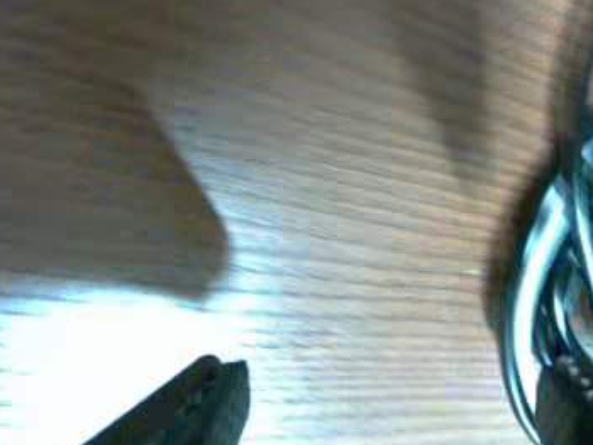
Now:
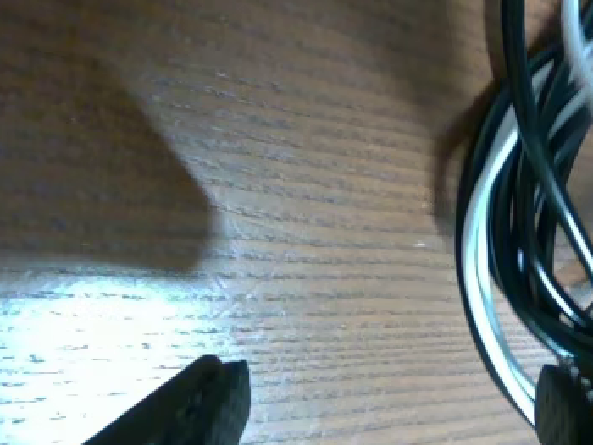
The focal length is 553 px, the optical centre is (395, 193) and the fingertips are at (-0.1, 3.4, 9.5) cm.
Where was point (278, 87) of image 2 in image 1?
[325, 126]
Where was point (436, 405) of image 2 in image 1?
[470, 429]
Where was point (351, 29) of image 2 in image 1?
[406, 81]
